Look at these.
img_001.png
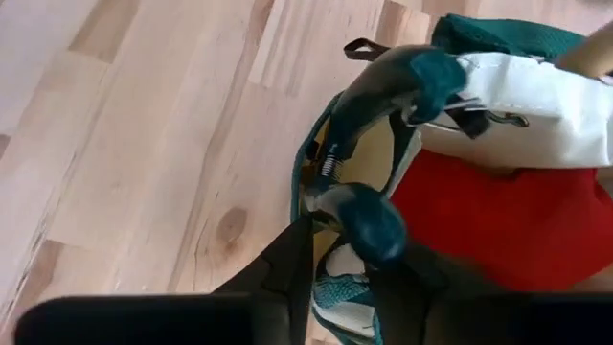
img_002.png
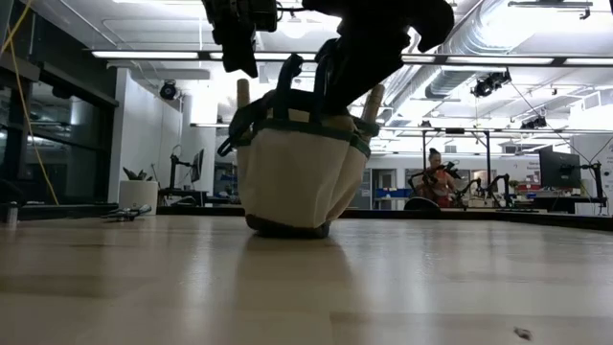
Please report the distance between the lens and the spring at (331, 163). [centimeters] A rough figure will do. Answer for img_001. 11 cm
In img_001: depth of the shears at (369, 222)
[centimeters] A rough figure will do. 8 cm
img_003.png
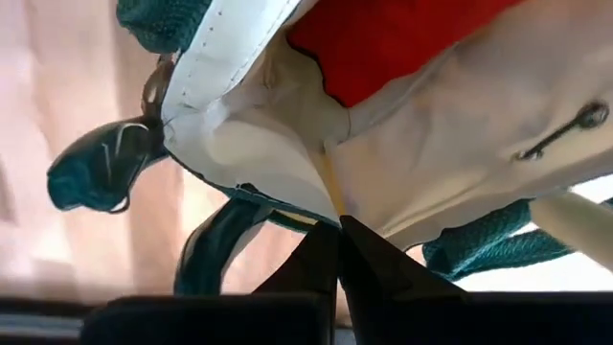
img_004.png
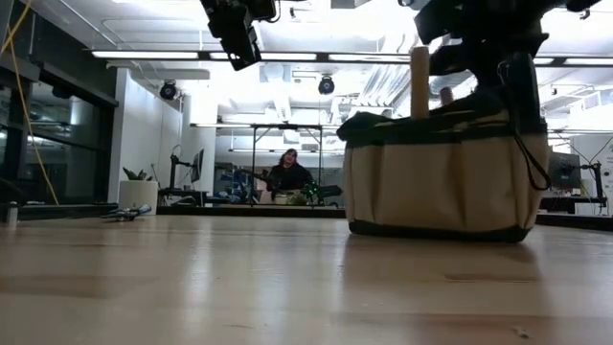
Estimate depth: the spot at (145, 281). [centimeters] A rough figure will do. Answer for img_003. 30 cm
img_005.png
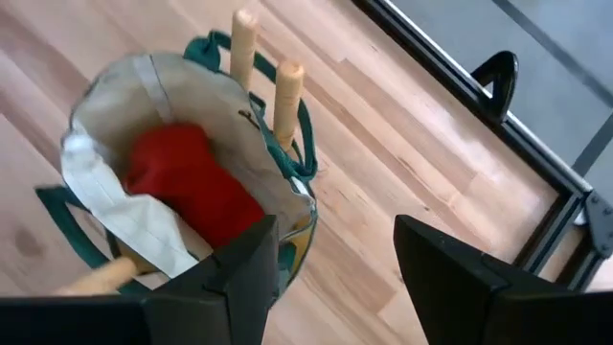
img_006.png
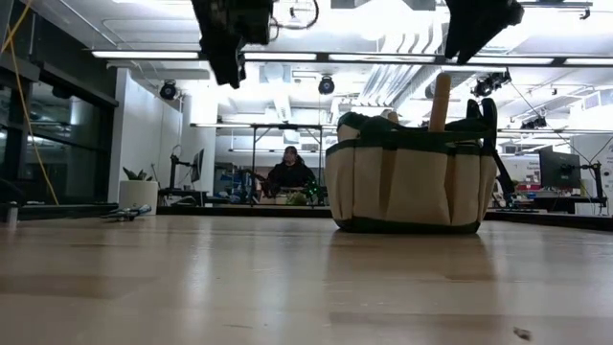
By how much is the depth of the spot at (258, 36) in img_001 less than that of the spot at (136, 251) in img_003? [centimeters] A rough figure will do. 4 cm
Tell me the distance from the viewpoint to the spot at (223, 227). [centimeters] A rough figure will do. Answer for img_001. 22 cm
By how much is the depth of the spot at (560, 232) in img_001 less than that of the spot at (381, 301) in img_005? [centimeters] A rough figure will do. 19 cm
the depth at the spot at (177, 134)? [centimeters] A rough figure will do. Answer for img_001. 22 cm
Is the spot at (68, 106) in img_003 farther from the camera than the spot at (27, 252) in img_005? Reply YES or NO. NO
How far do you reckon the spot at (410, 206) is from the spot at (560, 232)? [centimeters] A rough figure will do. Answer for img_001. 8 cm
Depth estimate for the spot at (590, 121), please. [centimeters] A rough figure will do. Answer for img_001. 13 cm
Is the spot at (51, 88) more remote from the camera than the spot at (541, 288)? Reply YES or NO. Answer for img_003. NO
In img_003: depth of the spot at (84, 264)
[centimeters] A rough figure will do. 29 cm
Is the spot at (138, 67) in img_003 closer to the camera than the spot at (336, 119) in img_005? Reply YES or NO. YES
